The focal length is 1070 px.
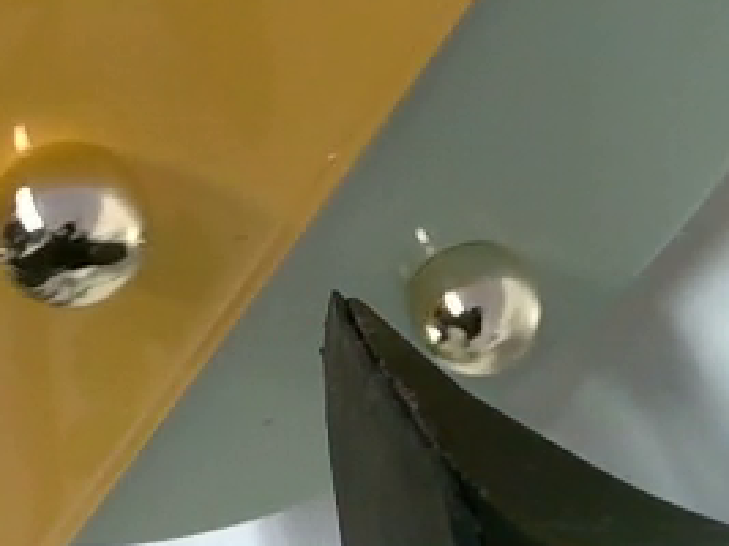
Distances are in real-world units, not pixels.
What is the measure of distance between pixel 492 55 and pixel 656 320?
0.096m

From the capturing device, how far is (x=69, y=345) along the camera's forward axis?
17.2 cm

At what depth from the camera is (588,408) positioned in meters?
0.245

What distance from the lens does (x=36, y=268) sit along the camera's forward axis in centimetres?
14.1

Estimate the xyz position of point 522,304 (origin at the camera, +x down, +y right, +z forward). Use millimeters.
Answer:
(5, 26, 190)

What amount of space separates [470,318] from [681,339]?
62 millimetres

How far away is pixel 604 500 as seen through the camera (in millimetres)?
86

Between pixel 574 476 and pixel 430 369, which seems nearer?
pixel 574 476

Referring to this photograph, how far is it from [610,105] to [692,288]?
6.9 centimetres

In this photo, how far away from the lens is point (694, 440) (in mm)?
223

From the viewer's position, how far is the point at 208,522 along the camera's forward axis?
23.6 cm

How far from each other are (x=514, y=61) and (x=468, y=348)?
5.2 centimetres

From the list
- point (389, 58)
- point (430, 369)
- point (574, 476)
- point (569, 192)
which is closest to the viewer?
point (574, 476)

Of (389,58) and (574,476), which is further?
(389,58)

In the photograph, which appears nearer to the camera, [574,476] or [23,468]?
[574,476]

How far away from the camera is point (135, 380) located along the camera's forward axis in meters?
0.183

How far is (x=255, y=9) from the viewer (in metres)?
0.134

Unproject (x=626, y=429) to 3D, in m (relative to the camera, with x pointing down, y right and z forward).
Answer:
(0.032, 0.054, 0.236)

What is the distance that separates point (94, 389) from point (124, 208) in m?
0.051

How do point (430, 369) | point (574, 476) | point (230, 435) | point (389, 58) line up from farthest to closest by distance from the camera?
point (230, 435) → point (389, 58) → point (430, 369) → point (574, 476)

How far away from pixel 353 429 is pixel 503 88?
6.1 centimetres

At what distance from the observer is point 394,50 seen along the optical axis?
5.74 inches

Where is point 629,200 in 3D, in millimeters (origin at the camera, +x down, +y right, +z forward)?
(-13, 44, 190)
